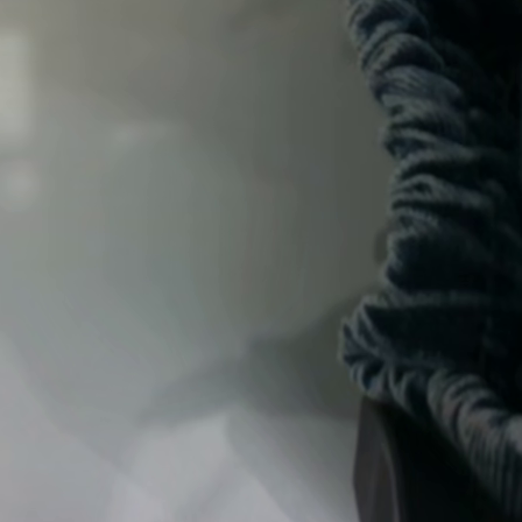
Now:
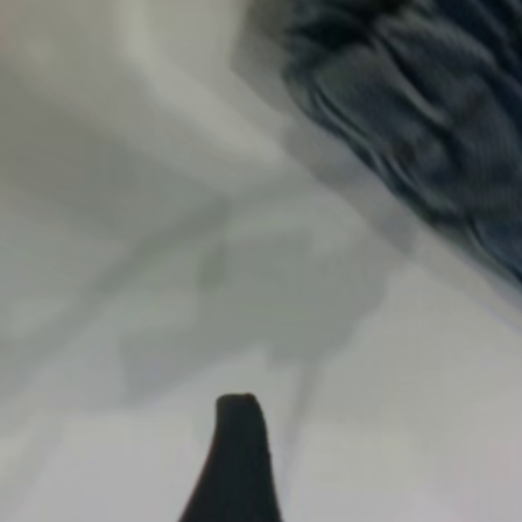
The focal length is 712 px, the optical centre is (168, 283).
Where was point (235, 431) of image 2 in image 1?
on the gripper
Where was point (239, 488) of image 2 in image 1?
on the gripper
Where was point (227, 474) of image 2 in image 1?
on the gripper
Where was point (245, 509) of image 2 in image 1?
on the gripper
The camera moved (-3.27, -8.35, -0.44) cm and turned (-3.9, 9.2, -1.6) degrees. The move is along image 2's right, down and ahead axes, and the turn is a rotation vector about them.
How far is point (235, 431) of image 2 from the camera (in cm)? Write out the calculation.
In image 1: it moves with the camera, so can't triangulate
Depth ≈ 10.9 cm
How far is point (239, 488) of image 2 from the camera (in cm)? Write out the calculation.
In image 1: it moves with the camera, so can't triangulate
Depth ≈ 9.4 cm
